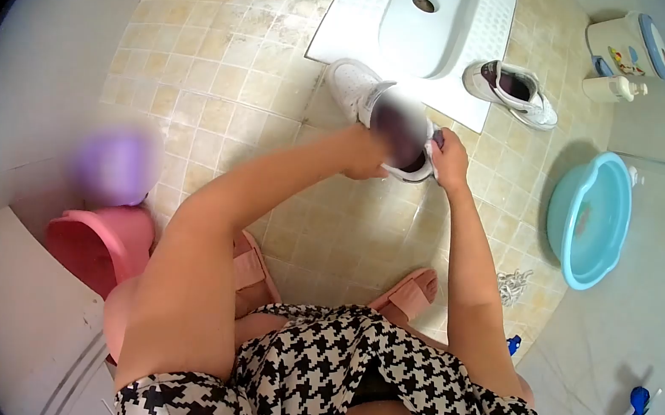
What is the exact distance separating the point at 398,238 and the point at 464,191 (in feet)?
0.714

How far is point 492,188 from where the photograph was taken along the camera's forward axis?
54.5 cm

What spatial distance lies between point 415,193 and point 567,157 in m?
0.517

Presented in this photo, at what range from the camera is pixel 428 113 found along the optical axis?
1.641ft

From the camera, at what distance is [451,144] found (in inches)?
16.18

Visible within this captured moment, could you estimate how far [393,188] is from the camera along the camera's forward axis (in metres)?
0.550

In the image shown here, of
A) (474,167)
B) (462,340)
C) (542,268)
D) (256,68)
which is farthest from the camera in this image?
(542,268)

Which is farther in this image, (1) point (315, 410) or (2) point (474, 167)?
(2) point (474, 167)

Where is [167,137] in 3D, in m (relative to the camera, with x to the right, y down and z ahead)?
(-0.377, -0.163, 0.491)

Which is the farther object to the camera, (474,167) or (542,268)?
(542,268)

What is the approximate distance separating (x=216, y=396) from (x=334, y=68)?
496 millimetres

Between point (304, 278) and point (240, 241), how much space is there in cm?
17.1

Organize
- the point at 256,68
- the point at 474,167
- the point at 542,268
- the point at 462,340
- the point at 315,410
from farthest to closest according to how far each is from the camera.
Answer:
the point at 542,268 > the point at 474,167 > the point at 256,68 > the point at 462,340 > the point at 315,410

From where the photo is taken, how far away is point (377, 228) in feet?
1.856

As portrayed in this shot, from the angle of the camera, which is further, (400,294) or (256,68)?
(400,294)

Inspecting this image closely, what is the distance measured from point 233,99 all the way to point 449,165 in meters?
0.442

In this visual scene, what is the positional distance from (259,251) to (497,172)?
59.3cm

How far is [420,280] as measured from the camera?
0.553m

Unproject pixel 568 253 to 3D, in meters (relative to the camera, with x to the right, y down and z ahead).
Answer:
(0.568, 0.105, 0.429)

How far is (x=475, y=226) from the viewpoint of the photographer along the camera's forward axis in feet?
1.187

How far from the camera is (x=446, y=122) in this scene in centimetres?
51.1

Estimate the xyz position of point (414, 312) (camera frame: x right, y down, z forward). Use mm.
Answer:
(193, 251, 561)

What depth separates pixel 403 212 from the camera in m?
0.558
